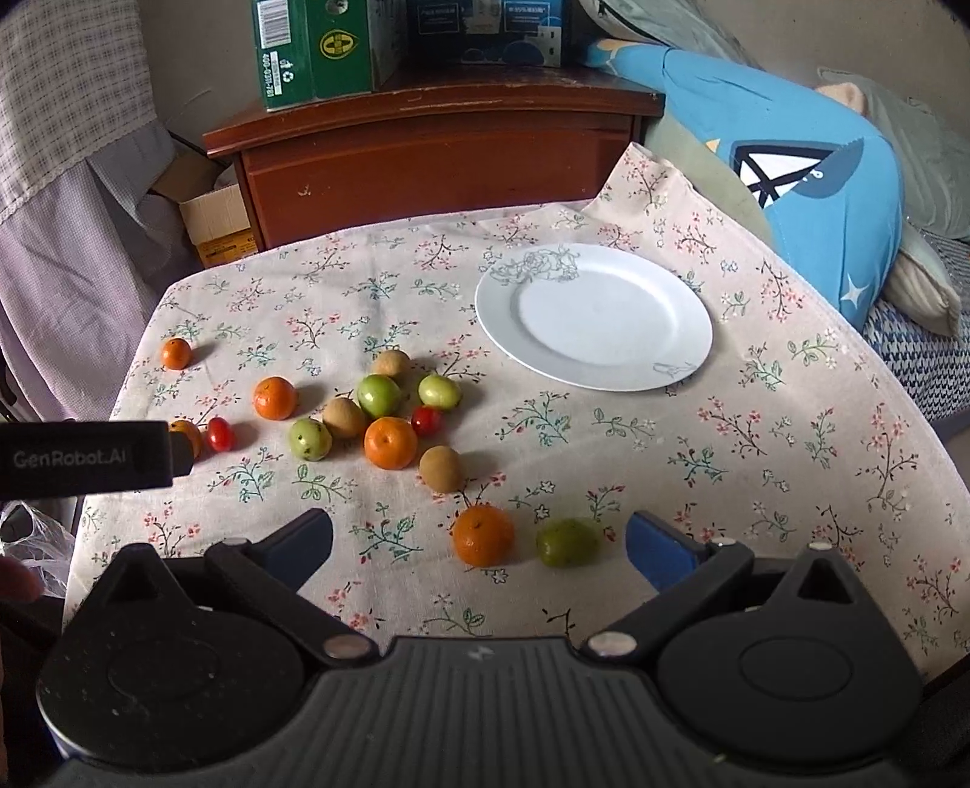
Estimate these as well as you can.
Operator: Shove the orange seen at (388, 439) away from the green fruit seen at (567, 543): does it go right or left in this picture?
Robot: left
Operator: If you edit the photo so the orange seen at (388, 439) and the green fruit seen at (567, 543) trade places, would the orange seen at (388, 439) then be on the right or left of the green fruit seen at (567, 543)?
Robot: right
Operator: If this photo were printed on thin paper and viewed from the printed side, on which side would the cardboard box seen at (314, 47) be: left or right?
Robot: left
